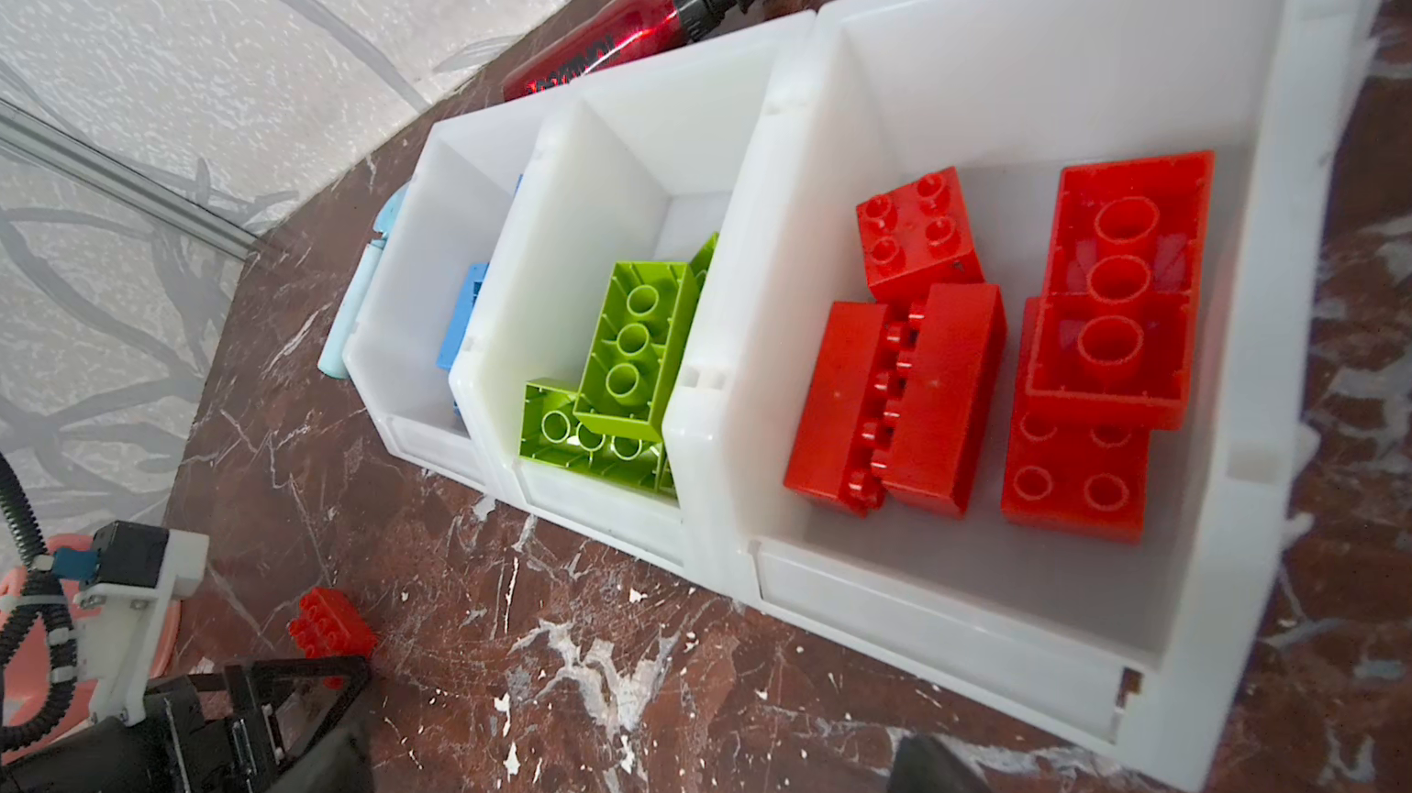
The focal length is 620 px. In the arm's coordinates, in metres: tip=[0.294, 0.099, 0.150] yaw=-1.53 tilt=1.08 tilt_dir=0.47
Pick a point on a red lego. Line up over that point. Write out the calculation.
Red lego: at (916, 235)
Where the gripper would land: (891, 747)
Offset right in the image ≈ 0.048 m
Offset up in the image ≈ 0.137 m
Image right, in the arm's axes = (cos(yaw), sin(yaw)) = (cos(-1.53), sin(-1.53)) = (0.041, -0.999)
Image up, in the arm's axes = (-sin(yaw), cos(yaw)) = (0.999, 0.041)
Move = offset right × image right + offset up × image up = 0.048 × (0.041, -0.999) + 0.137 × (0.999, 0.041) = (0.139, -0.042) m
New position = tip + move = (0.294, 0.099) + (0.139, -0.042) = (0.433, 0.057) m
Distance to move = √(0.139² + (-0.042)²) = 0.145 m
Lined up before the move (within 0.02 m)? 0.145 ≥ 0.02, so no
